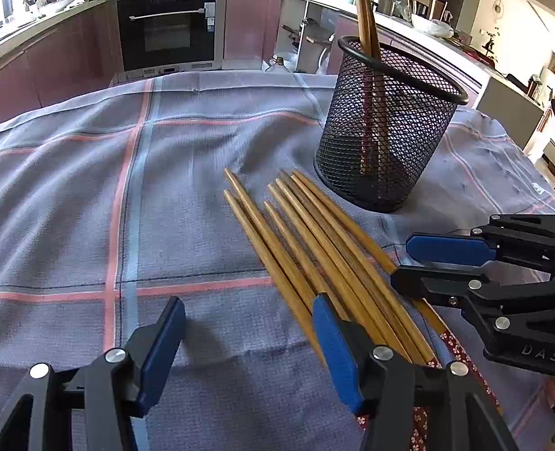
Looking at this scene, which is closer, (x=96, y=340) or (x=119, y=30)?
(x=96, y=340)

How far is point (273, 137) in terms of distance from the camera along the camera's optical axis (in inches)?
8.43

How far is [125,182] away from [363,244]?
158 mm

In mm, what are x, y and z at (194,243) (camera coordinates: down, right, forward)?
(10, -45, 146)

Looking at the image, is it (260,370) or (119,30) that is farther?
(119,30)

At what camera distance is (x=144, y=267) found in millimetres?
131

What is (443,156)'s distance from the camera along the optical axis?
0.259 m

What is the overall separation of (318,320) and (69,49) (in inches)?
59.15

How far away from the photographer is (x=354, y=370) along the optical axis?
73 millimetres

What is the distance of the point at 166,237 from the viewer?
0.474ft

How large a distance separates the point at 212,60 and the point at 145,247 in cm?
236.4

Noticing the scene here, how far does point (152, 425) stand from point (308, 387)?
0.071 metres

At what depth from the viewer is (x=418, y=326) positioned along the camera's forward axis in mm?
137

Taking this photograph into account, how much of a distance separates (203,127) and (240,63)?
7.546 ft

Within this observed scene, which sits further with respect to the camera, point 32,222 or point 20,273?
point 32,222

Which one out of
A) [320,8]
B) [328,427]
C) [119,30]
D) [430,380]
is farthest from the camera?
[119,30]

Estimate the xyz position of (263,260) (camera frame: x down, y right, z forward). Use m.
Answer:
(0.018, -0.007, 0.145)

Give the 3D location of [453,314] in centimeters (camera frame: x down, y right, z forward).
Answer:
(5.5, 11.4, 14.3)

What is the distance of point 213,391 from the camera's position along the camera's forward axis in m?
0.101

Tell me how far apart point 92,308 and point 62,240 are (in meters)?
0.051

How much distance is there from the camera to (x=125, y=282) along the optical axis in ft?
0.404

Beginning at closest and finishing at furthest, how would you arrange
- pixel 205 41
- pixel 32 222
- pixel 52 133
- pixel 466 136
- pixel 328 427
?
pixel 328 427, pixel 32 222, pixel 52 133, pixel 466 136, pixel 205 41

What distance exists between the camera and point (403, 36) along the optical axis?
2.372ft
